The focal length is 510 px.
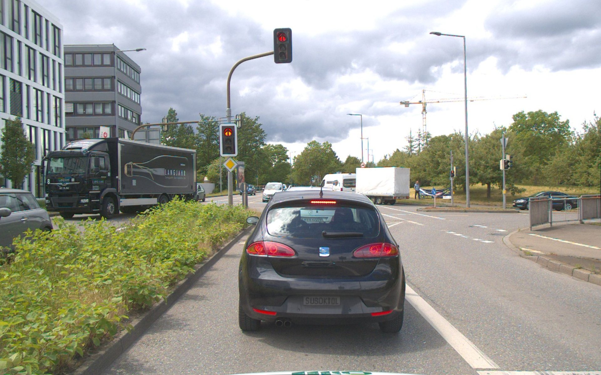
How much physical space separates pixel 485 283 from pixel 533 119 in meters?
61.1

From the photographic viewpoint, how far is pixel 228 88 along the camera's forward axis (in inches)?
730

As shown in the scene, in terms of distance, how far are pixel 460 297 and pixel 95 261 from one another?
491 centimetres

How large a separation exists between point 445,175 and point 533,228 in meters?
33.0

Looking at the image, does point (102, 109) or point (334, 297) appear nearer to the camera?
point (334, 297)

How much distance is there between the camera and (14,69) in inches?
1747

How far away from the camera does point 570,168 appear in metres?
47.6

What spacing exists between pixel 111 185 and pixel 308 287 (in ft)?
65.7

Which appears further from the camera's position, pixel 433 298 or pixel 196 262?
pixel 196 262

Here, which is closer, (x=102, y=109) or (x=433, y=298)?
(x=433, y=298)

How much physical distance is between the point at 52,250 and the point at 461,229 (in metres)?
14.1

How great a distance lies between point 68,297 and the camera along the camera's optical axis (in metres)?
5.25

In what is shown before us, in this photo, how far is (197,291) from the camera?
23.6 feet

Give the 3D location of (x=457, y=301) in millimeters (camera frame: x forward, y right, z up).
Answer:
(6806, 2042, -1506)

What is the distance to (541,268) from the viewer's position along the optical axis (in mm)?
9620

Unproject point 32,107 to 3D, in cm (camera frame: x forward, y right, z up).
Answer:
(4709, -2548, 688)

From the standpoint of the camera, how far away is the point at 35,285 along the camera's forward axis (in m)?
5.81

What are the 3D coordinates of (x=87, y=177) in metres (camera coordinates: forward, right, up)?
(21.53, -9.28, 0.29)

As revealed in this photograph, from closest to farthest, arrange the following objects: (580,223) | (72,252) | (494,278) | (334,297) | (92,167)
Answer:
(334,297)
(72,252)
(494,278)
(580,223)
(92,167)

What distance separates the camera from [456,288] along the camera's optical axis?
304 inches

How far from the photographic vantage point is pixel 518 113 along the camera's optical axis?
66.0m

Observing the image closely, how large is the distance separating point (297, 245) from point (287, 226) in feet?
1.74

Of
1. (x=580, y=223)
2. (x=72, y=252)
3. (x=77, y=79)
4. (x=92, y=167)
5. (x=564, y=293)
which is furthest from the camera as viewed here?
(x=77, y=79)
